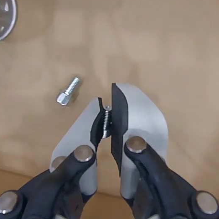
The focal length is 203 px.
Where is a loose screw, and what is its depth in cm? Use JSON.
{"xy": [67, 91], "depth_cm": 14.7}
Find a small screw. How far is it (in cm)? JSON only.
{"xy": [105, 124], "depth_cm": 11.1}
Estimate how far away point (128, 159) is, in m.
0.082
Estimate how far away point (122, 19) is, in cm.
14.1
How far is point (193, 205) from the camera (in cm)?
6.8
